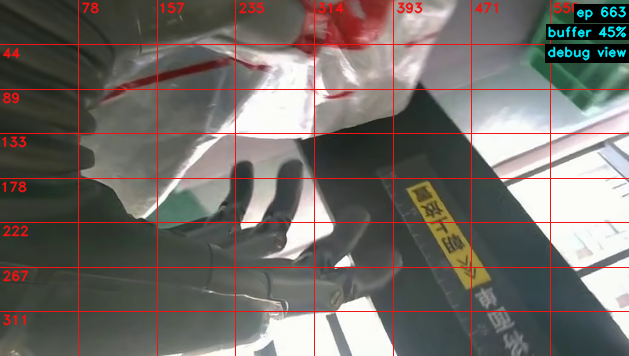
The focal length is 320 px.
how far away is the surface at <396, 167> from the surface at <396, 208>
3.6 centimeters

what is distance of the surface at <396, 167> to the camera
26.0 centimeters

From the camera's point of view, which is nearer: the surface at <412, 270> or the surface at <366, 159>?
the surface at <412, 270>

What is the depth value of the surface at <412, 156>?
26.2 centimeters

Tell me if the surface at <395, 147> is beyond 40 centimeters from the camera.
no

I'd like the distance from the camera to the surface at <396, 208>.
24.4 centimeters

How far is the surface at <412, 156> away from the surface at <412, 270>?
9.2 centimeters

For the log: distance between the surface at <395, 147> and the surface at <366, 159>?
2.7 centimeters

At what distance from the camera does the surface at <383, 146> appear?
27.1 centimeters

